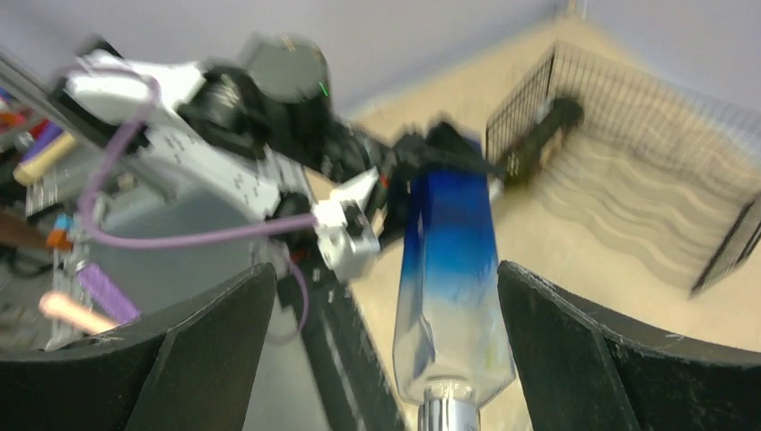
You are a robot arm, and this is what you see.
Query: What's the dark green wine bottle's width? Reply in plain English.
Result: That'd be about 0.058 m.
Query: Give me the depth of the dark green wine bottle. Reply in plain English.
Result: Around 0.657 m.
